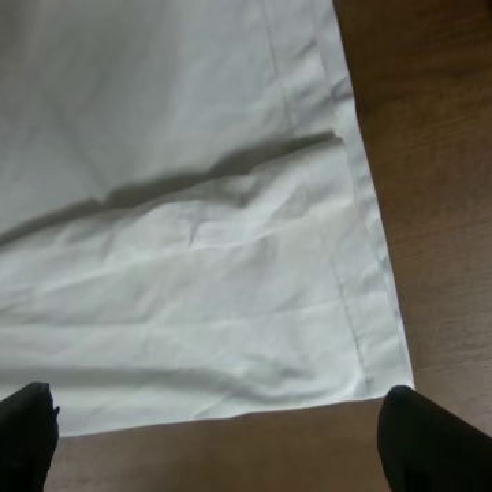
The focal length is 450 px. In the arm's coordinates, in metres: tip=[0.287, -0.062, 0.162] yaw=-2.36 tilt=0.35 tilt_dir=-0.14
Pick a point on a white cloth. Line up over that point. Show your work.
White cloth: pixel (198, 305)
Spot straight below the gripper: (283, 262)
Gap right in the picture ≈ -0.052 m
Gap up in the picture ≈ -0.029 m
Picture right, in the arm's axes = (cos(yaw), sin(yaw)) = (cos(-2.36), sin(-2.36)) = (-0.710, -0.704)
Picture up, in the arm's axes = (-sin(yaw), cos(yaw)) = (0.704, -0.710)
Move = gap right × picture right + gap up × picture up = -0.052 × (-0.710, -0.704) + (-0.029) × (0.704, -0.710) = (0.017, 0.057) m
Target = tip + move = (0.287, -0.062) + (0.017, 0.057) = (0.304, -0.005) m
Length of the move = √(0.017² + 0.057²) = 0.059 m
Lined up before moving (within 0.02 m)? 0.059 ≥ 0.02, so no
